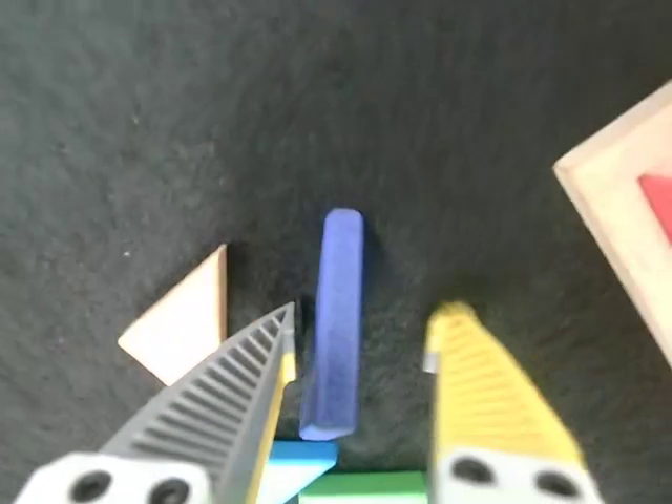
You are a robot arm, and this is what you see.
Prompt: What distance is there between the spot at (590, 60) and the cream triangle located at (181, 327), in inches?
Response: Looks like 3.9 in.

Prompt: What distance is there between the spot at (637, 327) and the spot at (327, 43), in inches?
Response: Looks like 3.6 in.

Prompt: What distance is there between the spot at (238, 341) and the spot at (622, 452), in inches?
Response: Looks like 3.9 in.

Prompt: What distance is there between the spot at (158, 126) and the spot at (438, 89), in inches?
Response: Looks like 2.3 in.

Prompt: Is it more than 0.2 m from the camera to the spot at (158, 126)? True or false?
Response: False.

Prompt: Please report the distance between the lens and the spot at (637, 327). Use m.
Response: Maybe 0.109 m.

